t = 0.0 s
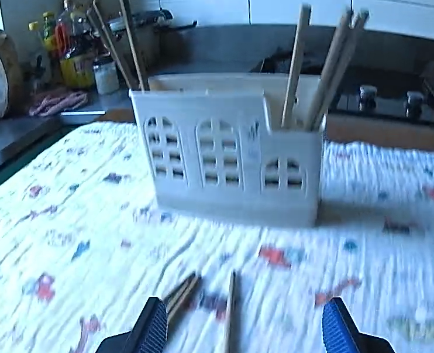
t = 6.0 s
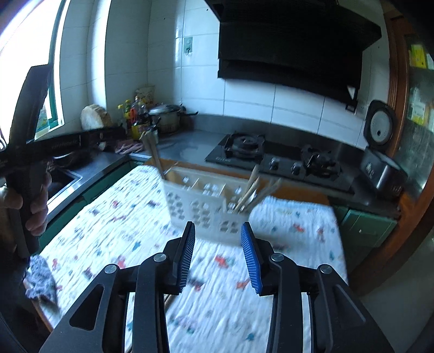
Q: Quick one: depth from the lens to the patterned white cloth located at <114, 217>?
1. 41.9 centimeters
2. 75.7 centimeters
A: 1
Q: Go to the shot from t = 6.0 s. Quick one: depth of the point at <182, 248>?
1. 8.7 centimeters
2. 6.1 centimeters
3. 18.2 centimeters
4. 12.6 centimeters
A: 1
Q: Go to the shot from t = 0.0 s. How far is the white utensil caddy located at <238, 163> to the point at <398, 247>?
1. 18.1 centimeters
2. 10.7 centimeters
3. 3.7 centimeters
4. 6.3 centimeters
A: 1
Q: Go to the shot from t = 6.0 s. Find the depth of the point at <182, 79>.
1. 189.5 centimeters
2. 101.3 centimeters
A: 2
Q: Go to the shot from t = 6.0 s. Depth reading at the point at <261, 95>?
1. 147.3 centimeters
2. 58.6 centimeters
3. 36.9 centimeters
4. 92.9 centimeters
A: 4
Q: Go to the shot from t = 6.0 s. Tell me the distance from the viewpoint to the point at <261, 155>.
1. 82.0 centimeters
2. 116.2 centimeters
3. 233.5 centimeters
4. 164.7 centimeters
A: 1
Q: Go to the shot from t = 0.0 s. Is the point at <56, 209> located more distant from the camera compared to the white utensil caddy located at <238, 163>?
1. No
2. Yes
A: 2
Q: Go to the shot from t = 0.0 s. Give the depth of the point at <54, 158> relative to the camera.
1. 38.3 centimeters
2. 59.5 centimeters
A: 2
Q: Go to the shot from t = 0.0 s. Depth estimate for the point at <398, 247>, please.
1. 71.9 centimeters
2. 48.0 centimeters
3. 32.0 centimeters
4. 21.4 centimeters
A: 3
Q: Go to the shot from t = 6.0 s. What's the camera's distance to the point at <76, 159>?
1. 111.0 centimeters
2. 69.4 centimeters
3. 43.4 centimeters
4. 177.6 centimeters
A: 2
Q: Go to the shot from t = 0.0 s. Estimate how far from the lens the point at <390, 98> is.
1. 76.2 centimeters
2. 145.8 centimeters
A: 1
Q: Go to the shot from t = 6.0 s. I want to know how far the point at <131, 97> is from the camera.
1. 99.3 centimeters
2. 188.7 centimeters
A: 1
